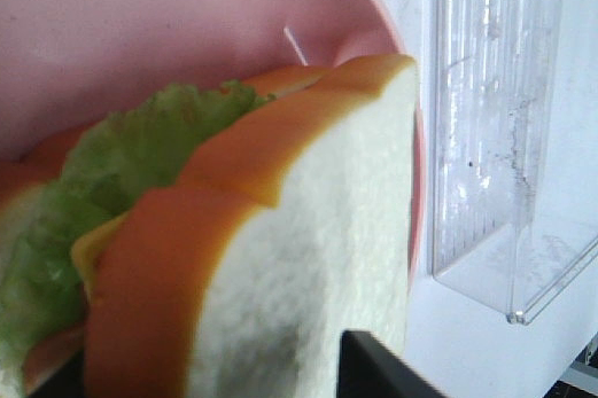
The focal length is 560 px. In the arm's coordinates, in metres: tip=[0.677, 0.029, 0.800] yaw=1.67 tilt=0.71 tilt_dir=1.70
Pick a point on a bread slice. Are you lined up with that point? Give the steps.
Bread slice: at (237, 272)
Going straight down, the gripper lands at: (228, 372)
Gap right in the image ≈ -0.017 m
Gap up in the image ≈ 0.035 m
Image right, in the arm's axes = (cos(yaw), sin(yaw)) = (cos(1.67), sin(1.67)) = (-0.099, 0.995)
Image up, in the arm's axes = (-sin(yaw), cos(yaw)) = (-0.995, -0.099)
Move = gap right × image right + gap up × image up = -0.017 × (-0.099, 0.995) + 0.035 × (-0.995, -0.099) = (-0.033, -0.020) m
Goal = tip + move = (0.677, 0.029) + (-0.033, -0.020) = (0.644, 0.009) m
Length of the move = √((-0.033)² + (-0.020)²) = 0.039 m
Lined up (within 0.02 m)? 0.039 ≥ 0.02, so no
